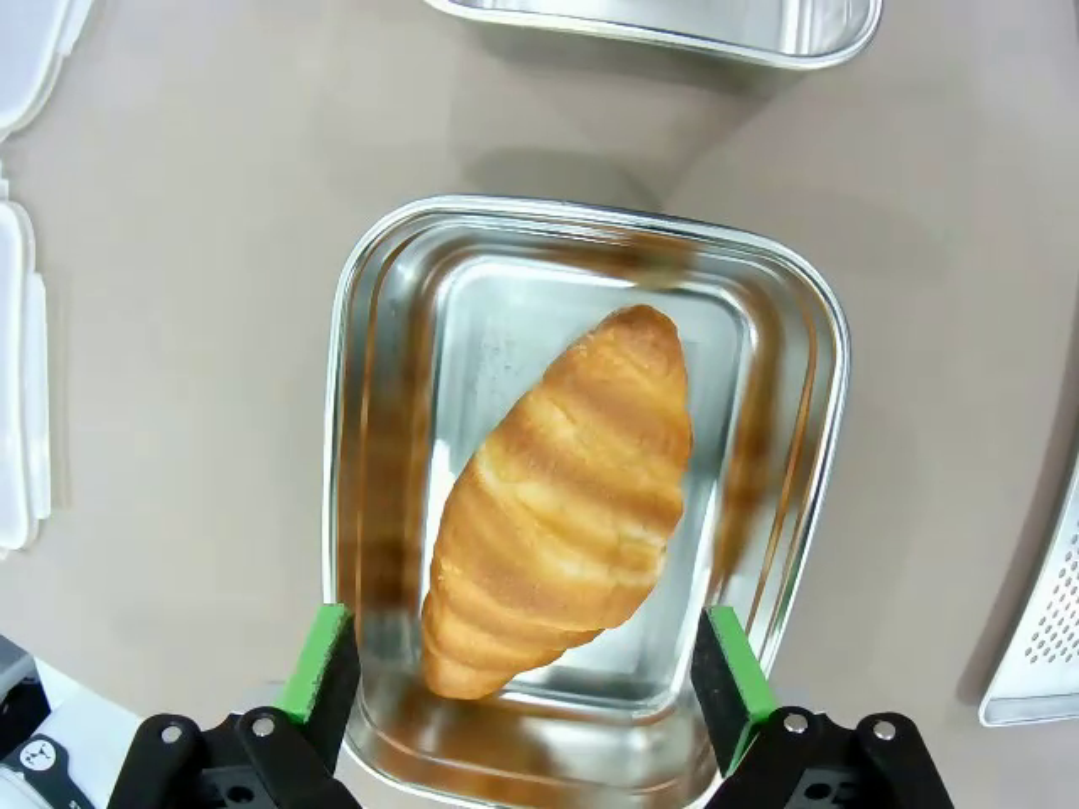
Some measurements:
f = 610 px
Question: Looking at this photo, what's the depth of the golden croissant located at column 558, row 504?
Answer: 16.4 centimetres

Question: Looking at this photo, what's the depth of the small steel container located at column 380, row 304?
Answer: 15.9 centimetres

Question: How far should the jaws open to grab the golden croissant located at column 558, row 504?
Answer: 6.5 centimetres

